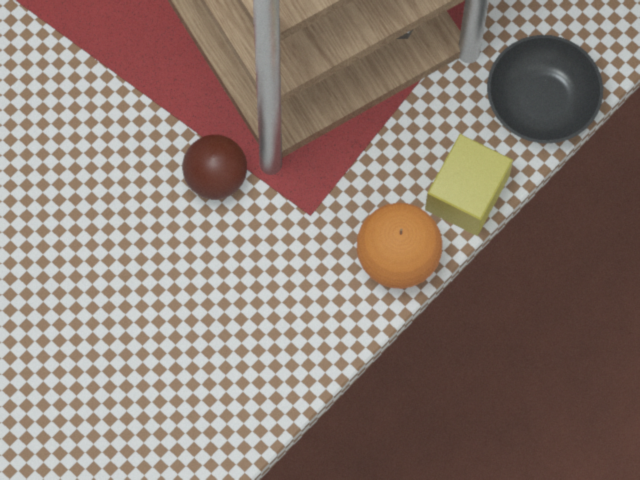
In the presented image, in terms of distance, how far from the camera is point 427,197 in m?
2.328

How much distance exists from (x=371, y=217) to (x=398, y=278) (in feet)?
0.189

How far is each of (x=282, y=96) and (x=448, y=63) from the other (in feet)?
0.742

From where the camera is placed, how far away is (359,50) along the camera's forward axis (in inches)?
88.21

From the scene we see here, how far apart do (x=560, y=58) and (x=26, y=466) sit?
23.30 inches

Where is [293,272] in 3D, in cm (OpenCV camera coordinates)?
(-2.3, 2.8, 234.5)

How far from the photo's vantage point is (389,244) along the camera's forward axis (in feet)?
7.490

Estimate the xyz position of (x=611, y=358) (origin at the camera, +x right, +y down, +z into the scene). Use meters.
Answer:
(0.335, 0.136, 3.101)

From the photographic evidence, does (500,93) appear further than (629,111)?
No

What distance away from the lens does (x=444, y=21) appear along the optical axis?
7.863 feet

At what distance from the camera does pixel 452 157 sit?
2.327 metres

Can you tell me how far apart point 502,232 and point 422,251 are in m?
0.870

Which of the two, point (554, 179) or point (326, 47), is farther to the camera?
point (554, 179)

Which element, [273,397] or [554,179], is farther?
[554,179]

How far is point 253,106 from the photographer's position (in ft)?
7.777

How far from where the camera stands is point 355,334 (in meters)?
2.328

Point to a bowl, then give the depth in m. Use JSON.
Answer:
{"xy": [545, 89], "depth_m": 2.394}

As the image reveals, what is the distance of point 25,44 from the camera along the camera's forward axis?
2.408 meters
